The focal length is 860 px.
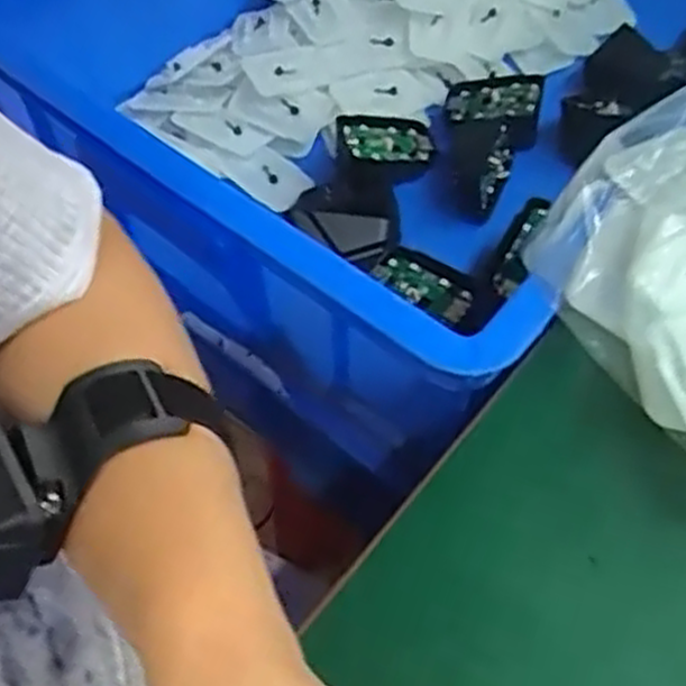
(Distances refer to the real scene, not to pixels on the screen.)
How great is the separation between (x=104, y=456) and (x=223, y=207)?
0.156 meters

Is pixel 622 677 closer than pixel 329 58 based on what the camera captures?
Yes

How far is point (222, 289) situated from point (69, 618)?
0.168 metres

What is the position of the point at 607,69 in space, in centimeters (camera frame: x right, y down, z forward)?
(19.0, -19.7, 60.9)

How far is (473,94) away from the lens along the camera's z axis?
583mm

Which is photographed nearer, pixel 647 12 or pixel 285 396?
pixel 285 396

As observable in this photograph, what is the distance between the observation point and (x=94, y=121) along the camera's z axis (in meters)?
0.413

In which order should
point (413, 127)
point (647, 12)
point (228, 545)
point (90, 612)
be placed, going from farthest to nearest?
point (647, 12) > point (413, 127) > point (90, 612) > point (228, 545)

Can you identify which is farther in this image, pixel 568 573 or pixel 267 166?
pixel 267 166

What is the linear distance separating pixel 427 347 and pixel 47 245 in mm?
149

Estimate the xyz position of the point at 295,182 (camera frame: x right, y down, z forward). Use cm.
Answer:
(-3.2, -10.8, 56.6)

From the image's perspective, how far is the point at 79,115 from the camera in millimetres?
414

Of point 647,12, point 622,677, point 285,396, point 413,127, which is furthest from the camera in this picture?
point 647,12

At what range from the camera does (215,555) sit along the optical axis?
0.795 ft

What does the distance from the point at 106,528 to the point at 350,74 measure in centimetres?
41.9

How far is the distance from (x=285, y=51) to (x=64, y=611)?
0.397 meters

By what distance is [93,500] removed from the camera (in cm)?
26.4

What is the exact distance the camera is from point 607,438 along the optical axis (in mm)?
322

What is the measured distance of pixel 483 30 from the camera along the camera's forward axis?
60.3 cm

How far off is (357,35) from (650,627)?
45.6 centimetres

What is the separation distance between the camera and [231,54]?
59.5 cm

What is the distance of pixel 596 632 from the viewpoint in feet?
0.956

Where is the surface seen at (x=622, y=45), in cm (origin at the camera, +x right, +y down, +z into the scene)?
(19.7, -21.1, 60.0)
